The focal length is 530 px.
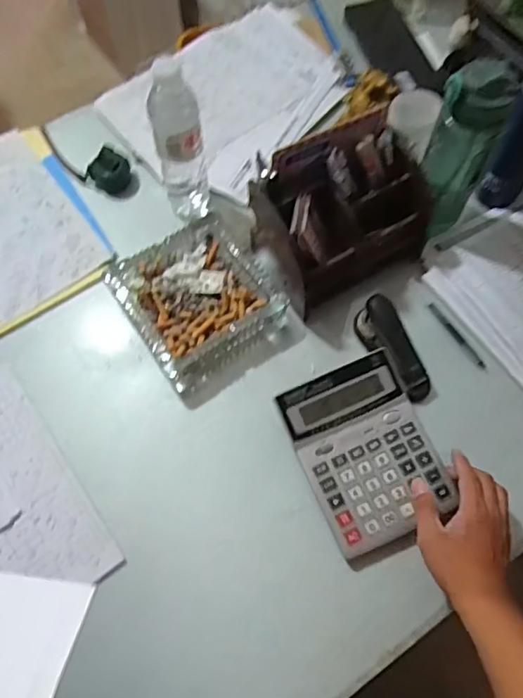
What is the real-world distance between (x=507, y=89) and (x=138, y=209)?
0.50m

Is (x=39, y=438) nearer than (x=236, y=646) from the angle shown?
No

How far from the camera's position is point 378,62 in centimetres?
89.3

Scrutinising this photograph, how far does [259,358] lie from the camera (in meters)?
0.69

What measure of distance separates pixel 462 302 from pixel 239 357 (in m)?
0.30

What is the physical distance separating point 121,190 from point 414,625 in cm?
68.5

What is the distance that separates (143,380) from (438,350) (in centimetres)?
37.6

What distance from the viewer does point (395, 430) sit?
615 millimetres

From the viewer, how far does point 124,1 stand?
5.588ft

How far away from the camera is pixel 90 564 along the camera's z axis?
0.59 meters

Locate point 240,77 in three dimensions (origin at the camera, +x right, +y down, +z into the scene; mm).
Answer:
(-33, -438, 856)

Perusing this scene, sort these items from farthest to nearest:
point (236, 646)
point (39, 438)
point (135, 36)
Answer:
point (135, 36)
point (39, 438)
point (236, 646)

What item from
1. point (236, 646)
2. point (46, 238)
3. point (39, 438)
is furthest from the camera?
point (46, 238)

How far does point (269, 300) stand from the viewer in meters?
0.68

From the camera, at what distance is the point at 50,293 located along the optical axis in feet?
2.36

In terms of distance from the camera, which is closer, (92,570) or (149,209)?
(92,570)

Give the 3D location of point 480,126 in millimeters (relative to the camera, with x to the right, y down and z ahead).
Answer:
(241, -245, 585)

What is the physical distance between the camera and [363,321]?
2.248 ft

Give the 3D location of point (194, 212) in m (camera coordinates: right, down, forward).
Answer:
(-0.098, -0.199, 0.777)

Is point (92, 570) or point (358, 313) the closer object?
point (92, 570)

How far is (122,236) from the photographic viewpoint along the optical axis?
761 mm

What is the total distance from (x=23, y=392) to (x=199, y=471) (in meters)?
0.24

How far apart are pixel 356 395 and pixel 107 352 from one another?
315 mm
